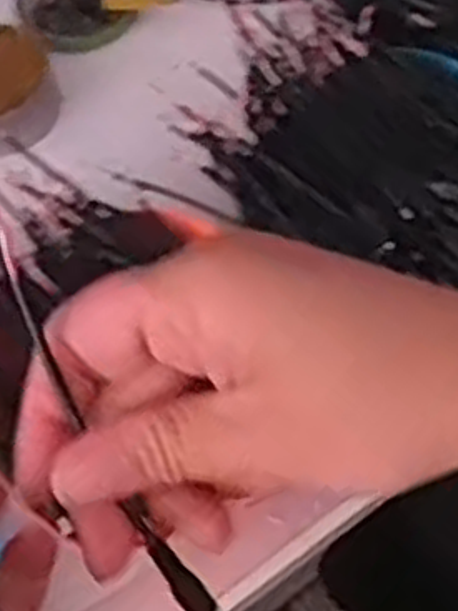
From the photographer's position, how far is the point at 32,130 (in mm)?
555

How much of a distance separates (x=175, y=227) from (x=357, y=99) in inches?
4.01

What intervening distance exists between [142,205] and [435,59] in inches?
6.08

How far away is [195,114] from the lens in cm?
51.0

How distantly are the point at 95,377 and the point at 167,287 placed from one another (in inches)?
1.40

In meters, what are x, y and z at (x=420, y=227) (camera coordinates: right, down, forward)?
(0.082, -0.034, 0.469)

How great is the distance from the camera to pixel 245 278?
0.877 ft

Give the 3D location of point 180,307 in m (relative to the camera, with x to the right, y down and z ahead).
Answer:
(-0.011, 0.000, 0.265)

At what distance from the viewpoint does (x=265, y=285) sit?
26.8 cm

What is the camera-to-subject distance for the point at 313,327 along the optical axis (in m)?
0.265

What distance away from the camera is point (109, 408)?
11.37 inches

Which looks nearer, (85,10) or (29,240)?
(29,240)

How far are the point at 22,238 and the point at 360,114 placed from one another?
0.160 m

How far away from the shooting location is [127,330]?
0.276m

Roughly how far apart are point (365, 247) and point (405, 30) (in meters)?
0.125

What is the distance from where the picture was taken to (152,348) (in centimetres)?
27.7

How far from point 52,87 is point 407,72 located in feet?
0.597

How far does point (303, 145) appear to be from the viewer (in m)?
0.488

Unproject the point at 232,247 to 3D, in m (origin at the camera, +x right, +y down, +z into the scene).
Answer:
(0.001, -0.014, 0.273)

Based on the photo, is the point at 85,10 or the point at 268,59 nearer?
the point at 268,59
